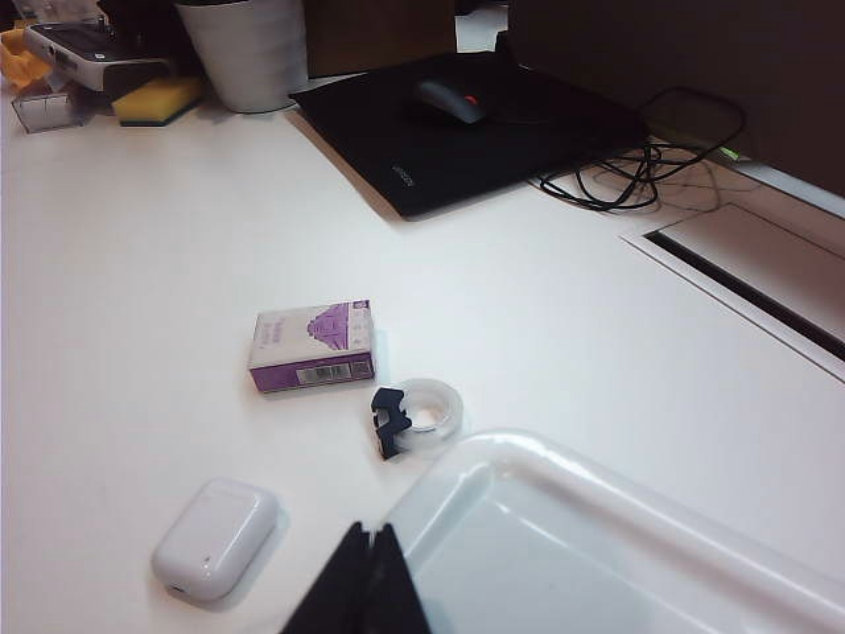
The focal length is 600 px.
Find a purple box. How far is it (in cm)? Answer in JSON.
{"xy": [312, 346], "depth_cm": 36.3}
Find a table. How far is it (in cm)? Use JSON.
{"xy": [160, 238], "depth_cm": 54.3}
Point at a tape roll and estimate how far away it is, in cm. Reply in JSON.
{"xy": [420, 410], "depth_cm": 34.0}
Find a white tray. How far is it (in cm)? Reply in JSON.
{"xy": [593, 555], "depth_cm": 26.7}
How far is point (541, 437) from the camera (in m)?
0.32
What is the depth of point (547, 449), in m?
0.31
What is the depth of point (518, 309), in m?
0.42
